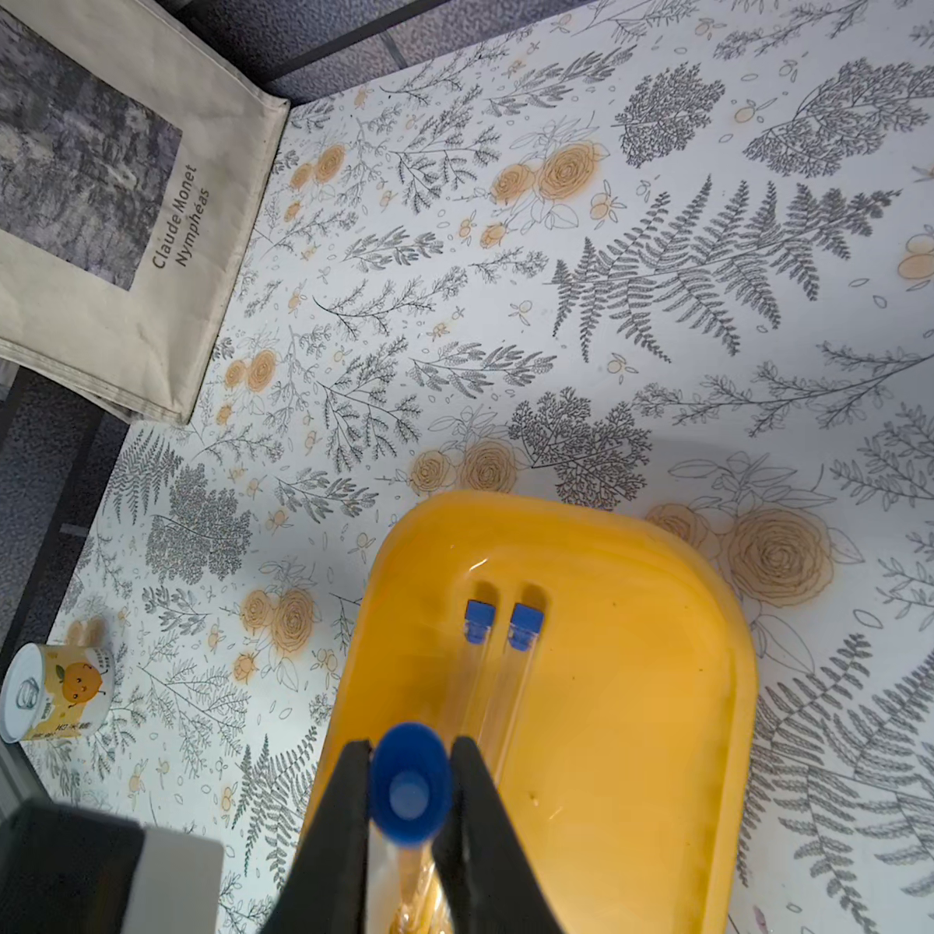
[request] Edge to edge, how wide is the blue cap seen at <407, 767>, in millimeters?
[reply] 13 millimeters
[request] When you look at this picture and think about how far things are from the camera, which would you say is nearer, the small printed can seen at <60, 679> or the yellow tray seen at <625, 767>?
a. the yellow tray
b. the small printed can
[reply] a
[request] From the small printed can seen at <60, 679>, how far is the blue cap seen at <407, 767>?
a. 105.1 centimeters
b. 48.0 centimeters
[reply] b
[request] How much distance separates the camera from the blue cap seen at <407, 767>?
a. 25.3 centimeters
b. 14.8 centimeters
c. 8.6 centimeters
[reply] c
